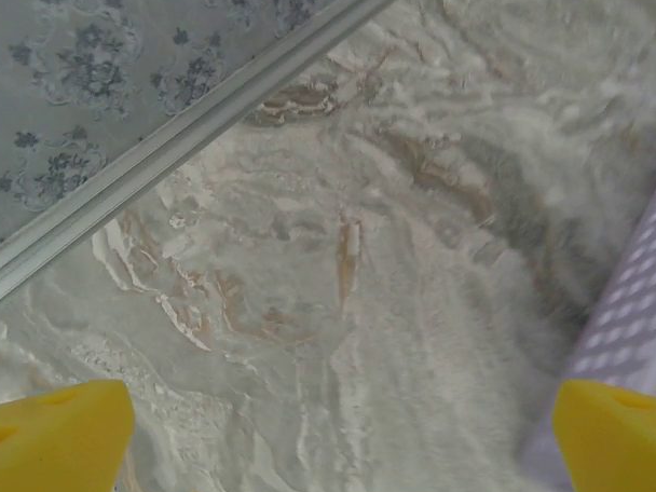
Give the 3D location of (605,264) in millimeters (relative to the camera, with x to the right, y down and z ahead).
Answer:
(166, 11, 248)

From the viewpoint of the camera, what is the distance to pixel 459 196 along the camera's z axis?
0.856 feet

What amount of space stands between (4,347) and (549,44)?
0.40 meters

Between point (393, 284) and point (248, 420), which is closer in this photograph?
point (248, 420)

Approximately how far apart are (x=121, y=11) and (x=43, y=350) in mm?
190

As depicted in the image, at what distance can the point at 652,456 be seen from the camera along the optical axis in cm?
6.5

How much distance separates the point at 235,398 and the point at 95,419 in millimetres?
138

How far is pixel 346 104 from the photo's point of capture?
28.2 centimetres

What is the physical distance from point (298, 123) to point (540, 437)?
22.6cm

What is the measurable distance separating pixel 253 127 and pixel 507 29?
0.21 m

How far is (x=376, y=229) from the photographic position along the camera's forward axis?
25.1 cm

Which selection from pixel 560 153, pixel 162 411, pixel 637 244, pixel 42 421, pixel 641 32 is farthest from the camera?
pixel 641 32

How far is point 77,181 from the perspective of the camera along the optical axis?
0.977 feet

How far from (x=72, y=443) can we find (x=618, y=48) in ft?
1.31

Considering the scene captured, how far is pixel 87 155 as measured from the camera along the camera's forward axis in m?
0.29

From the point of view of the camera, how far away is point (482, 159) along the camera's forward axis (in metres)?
0.27

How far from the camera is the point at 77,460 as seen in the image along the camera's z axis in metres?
0.08

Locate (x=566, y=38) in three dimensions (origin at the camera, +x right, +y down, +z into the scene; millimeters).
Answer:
(181, -157, 314)

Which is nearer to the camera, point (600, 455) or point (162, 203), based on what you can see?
point (600, 455)

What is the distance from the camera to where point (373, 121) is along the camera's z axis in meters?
0.28

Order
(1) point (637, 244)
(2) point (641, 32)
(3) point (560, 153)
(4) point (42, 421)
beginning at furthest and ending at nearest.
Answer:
(2) point (641, 32) > (3) point (560, 153) > (1) point (637, 244) > (4) point (42, 421)

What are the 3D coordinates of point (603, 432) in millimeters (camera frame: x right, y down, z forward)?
(51, 34, 76)

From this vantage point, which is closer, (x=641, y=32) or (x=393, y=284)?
(x=393, y=284)
